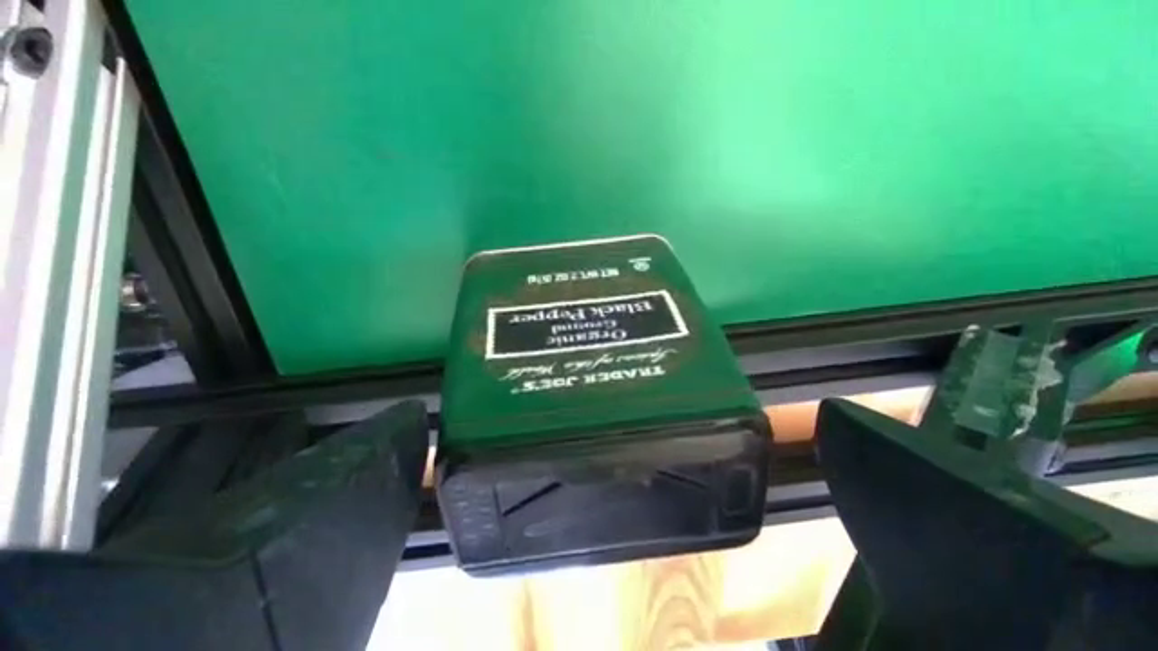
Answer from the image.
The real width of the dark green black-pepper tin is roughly 5.5 cm.
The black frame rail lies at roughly 17.3 cm from the camera.
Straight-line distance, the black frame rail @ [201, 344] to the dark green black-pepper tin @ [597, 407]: 13.4 cm.
